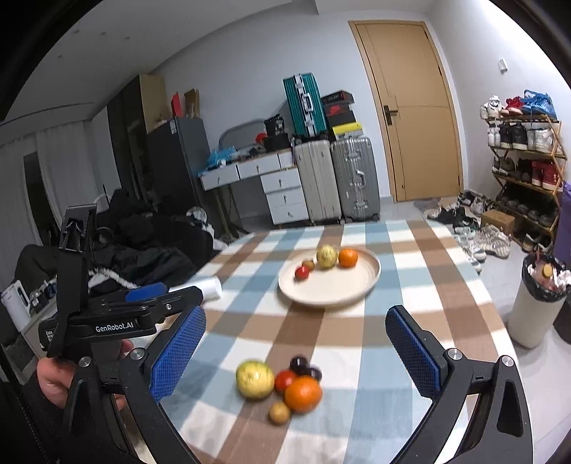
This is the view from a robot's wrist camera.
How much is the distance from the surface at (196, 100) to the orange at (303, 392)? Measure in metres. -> 3.27 m.
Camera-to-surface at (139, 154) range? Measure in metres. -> 2.26 m.
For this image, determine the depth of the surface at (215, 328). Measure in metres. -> 0.39 m.
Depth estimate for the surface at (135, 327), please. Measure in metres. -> 0.17 m.
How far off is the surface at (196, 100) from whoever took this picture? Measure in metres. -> 2.26 m.
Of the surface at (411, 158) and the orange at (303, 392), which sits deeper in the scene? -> The surface at (411, 158).
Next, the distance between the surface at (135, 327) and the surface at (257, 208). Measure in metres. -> 2.76 m.
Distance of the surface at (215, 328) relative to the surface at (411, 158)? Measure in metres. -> 2.87 m.
